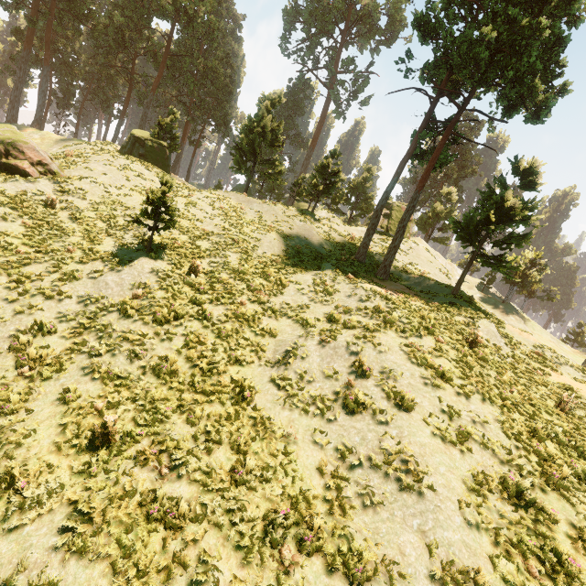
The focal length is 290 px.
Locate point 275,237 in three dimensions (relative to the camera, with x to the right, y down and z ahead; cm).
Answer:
(-121, -376, 1988)

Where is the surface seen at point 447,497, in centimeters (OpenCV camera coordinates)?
(351, 466, 667)

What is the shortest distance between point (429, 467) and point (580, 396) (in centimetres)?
1003

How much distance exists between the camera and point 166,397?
330 inches

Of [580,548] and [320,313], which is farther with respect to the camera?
[320,313]

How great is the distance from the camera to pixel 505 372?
1234 centimetres

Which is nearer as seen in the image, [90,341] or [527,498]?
[527,498]

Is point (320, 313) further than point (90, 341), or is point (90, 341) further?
point (320, 313)

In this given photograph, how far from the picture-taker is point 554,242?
78188 millimetres

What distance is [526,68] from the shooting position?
1489 centimetres

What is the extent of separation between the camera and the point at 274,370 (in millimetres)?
9914

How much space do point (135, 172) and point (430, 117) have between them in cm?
2178

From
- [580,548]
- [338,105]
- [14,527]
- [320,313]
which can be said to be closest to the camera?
[14,527]

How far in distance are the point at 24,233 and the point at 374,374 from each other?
16708mm

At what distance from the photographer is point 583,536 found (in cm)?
666

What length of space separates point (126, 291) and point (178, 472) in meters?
8.04

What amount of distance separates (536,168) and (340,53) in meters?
52.9

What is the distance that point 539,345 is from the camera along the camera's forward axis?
1658cm

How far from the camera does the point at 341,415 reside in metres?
8.50

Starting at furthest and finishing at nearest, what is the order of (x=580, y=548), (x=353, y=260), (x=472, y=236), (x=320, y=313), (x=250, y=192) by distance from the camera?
(x=250, y=192), (x=353, y=260), (x=472, y=236), (x=320, y=313), (x=580, y=548)

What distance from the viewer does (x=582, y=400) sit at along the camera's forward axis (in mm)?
12125

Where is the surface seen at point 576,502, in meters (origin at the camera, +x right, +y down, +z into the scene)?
(7.11, 5.25, 7.35)

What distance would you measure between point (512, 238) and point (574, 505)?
14167 mm
